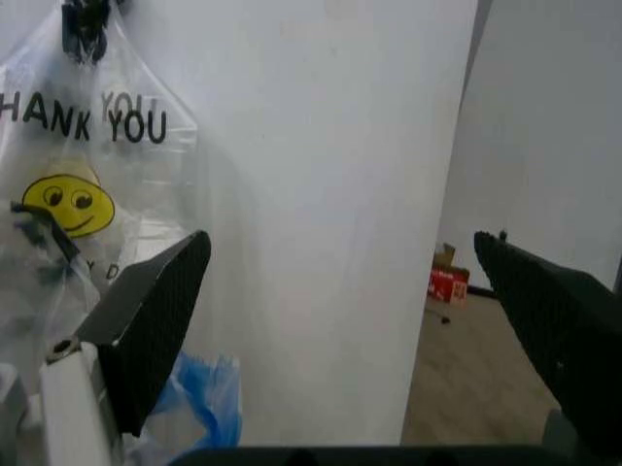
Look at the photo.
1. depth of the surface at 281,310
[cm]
Roughly 46 centimeters
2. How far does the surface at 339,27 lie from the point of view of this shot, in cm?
Roughly 43 centimeters
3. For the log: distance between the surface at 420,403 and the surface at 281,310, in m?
Roughly 0.83 meters
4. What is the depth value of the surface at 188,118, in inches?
Roughly 17 inches
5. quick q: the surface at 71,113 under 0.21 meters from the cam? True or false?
False
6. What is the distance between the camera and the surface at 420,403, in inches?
Roughly 43 inches
